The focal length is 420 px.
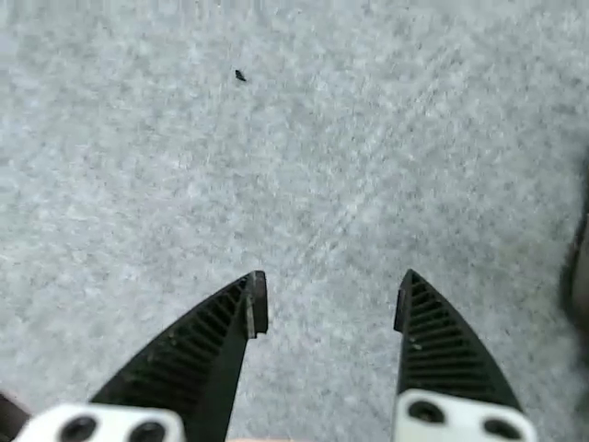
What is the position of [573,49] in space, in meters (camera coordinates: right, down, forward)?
(0.133, -0.076, 0.191)

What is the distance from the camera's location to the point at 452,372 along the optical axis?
0.085 m

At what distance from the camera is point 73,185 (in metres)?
0.220

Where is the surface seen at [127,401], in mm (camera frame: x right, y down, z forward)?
(-30, 35, 79)

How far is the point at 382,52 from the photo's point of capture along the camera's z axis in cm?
19.6

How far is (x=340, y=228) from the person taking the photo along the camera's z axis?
8.29 inches

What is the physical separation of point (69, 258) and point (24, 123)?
7.3 cm

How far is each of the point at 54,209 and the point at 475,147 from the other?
215 millimetres

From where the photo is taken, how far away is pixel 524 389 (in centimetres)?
21.4

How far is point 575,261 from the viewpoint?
20.2 centimetres

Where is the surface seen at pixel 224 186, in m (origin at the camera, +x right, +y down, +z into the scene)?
(-0.031, -0.015, 0.213)

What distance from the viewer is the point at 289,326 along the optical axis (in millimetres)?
220

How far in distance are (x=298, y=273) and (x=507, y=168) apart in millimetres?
113

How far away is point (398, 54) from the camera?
0.643ft

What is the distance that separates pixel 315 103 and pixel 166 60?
7.6 cm

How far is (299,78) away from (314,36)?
2.0cm

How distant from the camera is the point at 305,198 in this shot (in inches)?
8.26
